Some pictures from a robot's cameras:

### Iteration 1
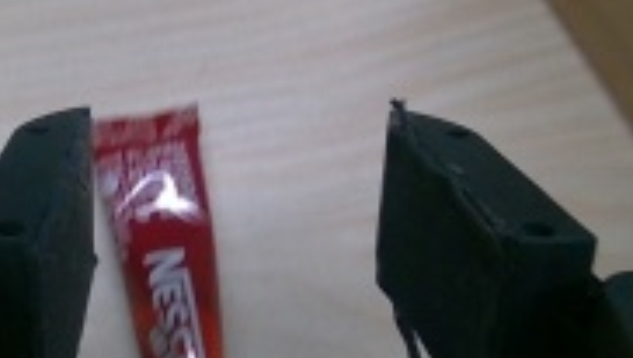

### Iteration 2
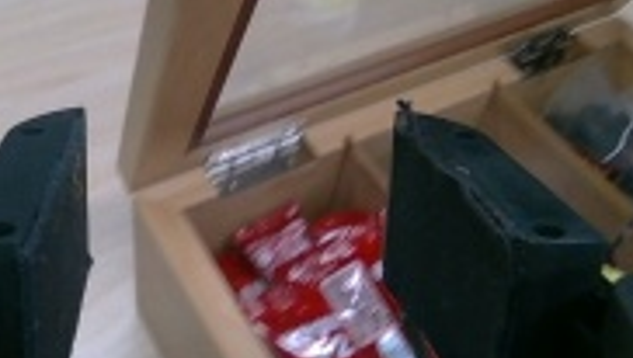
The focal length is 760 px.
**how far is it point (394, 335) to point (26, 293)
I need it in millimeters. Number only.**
175

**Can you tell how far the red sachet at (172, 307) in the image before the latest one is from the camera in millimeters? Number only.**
154

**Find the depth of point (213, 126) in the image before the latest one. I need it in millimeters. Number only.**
188

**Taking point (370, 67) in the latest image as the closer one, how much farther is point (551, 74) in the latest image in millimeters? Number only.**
46

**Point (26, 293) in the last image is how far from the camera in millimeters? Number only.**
72

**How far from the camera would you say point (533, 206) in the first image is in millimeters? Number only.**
84

